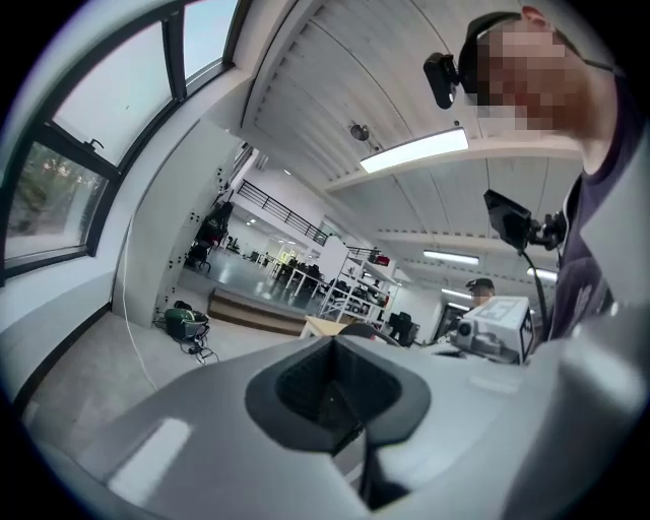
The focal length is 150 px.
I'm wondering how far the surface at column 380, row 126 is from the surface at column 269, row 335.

3102 mm

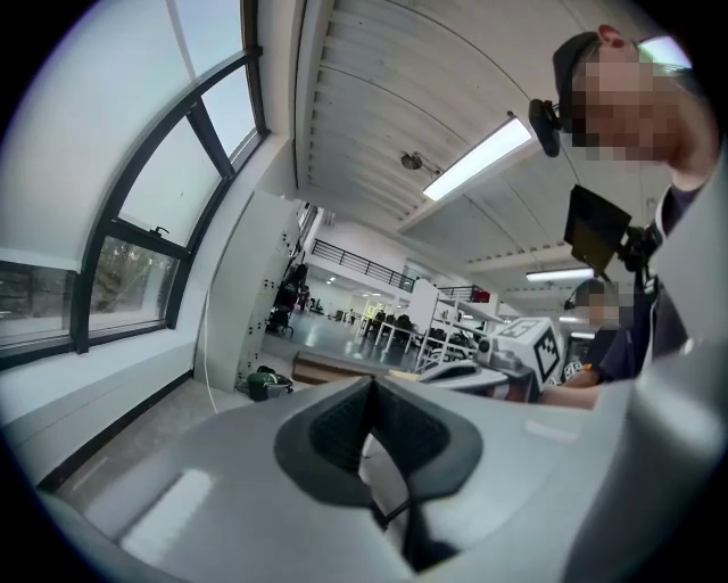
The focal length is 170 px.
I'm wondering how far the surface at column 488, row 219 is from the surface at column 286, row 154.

2808 mm

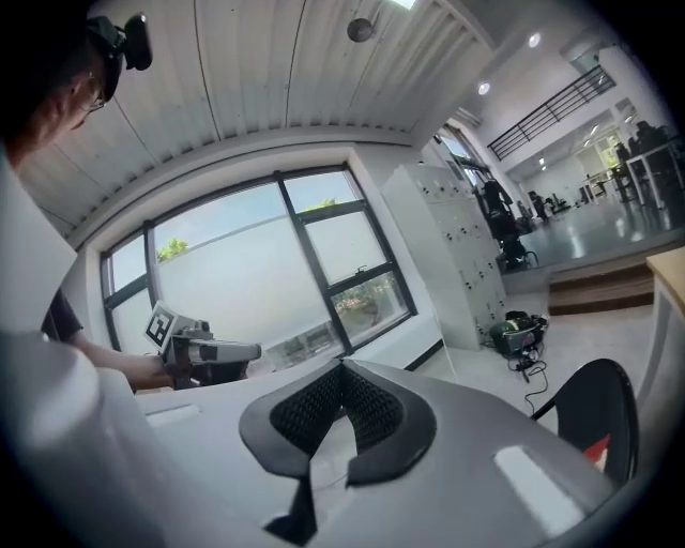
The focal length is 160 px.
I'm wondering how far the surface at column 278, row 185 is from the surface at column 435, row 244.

1759 mm

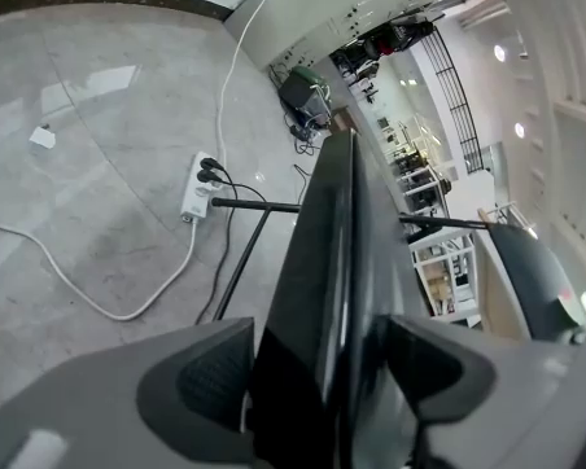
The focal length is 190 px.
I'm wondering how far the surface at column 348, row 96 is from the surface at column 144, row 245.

2387 mm

